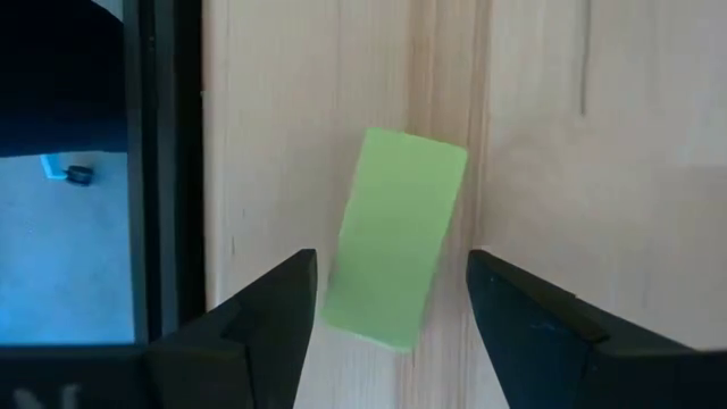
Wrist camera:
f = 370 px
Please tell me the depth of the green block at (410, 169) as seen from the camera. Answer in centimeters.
I'd estimate 10.1 centimeters.
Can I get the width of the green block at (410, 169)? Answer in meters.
Around 0.028 meters across.
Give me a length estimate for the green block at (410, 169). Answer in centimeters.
I'd say 5.8 centimeters.
